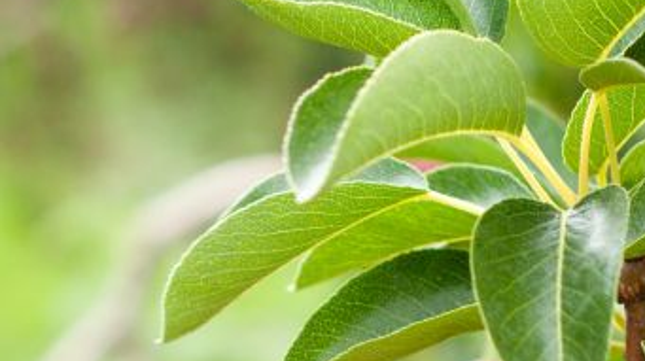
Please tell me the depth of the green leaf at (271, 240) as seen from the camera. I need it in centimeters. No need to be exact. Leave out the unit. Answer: 51
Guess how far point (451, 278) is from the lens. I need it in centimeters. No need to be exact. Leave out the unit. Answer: 53
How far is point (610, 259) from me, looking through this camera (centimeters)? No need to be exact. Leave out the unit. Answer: 47
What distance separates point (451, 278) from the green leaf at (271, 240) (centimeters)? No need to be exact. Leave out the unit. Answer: 4
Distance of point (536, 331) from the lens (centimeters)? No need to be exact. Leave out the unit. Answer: 48
